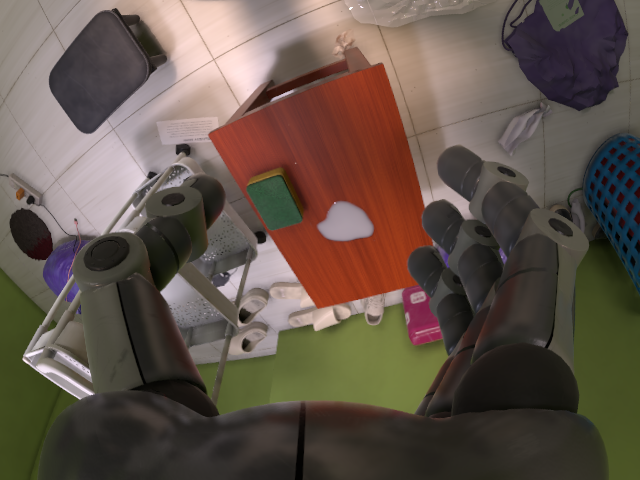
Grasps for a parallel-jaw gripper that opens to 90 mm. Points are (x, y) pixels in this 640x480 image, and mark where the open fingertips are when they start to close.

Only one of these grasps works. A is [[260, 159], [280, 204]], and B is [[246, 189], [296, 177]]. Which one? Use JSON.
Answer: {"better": "B", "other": "finger_hits_object"}

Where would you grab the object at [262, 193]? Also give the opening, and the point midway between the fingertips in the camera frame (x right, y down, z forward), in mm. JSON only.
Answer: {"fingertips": [[245, 188], [296, 177]], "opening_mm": 90, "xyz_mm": [-81, -93, 514]}

